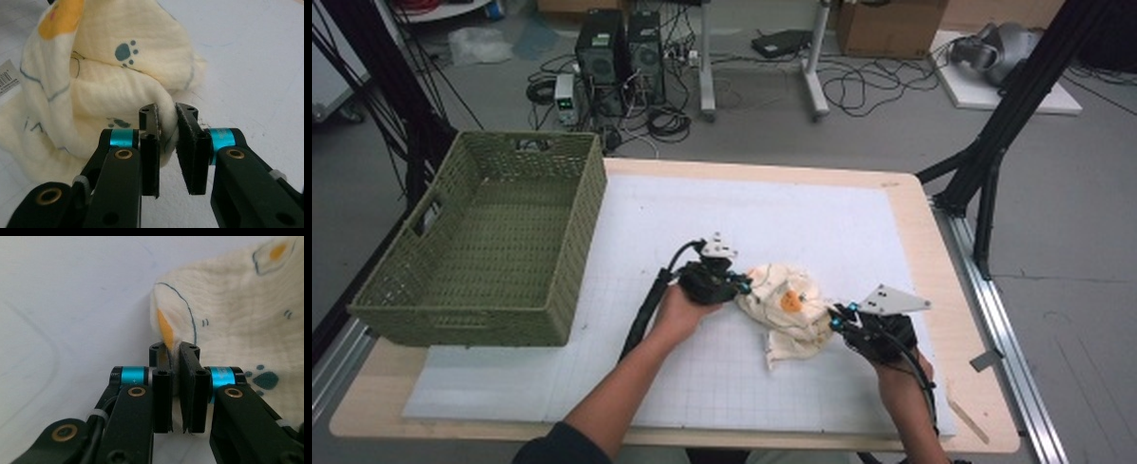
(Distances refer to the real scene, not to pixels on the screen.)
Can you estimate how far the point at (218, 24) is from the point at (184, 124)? 20.5 centimetres
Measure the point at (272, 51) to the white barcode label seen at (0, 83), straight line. 26.0 centimetres
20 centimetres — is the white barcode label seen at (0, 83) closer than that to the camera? Yep
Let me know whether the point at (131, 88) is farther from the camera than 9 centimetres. Yep
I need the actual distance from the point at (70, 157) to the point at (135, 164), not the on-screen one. 6.7 centimetres
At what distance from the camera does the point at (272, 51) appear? 23.1 centimetres
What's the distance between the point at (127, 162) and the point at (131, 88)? 7.1 centimetres
